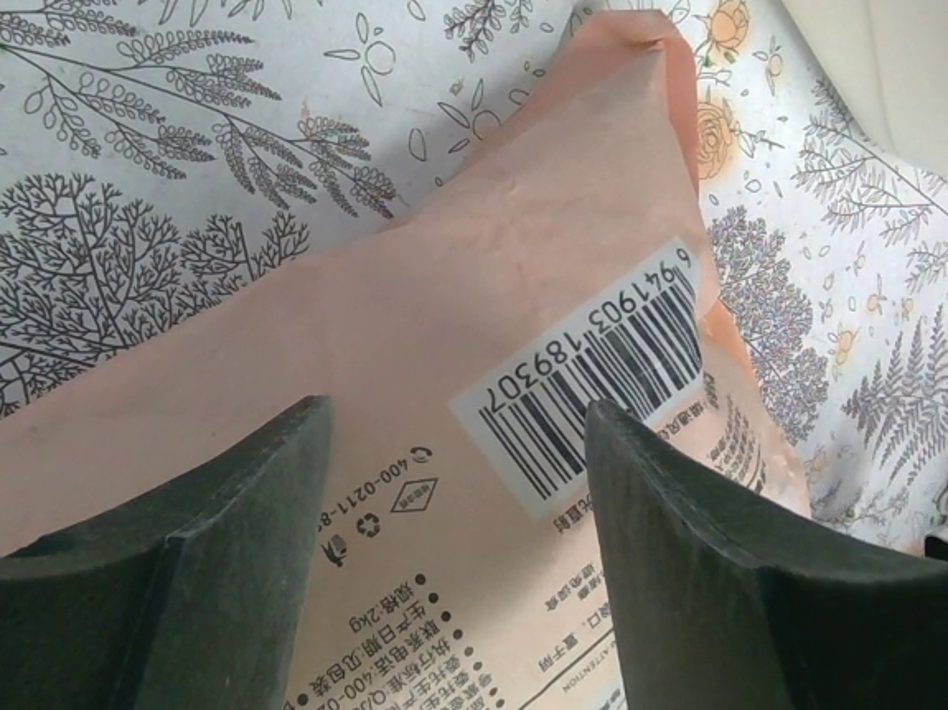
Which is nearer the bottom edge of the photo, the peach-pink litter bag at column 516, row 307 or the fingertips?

the fingertips

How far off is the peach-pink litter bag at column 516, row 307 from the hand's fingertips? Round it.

3 centimeters

